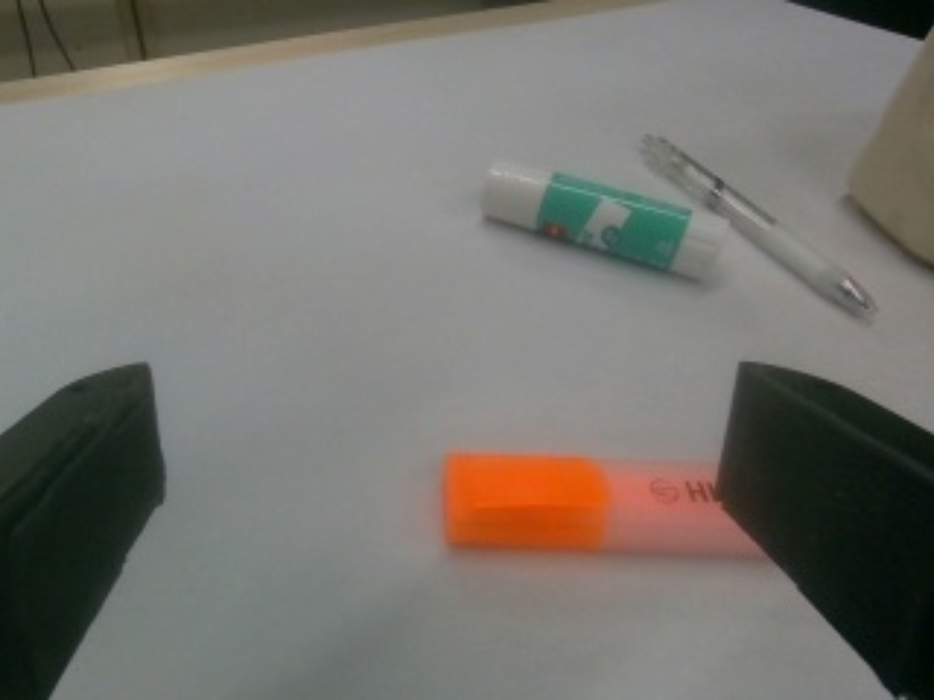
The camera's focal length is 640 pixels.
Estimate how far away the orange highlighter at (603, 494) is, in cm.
16.9
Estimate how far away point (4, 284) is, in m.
0.241
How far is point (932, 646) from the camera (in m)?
0.063
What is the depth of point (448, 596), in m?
0.158
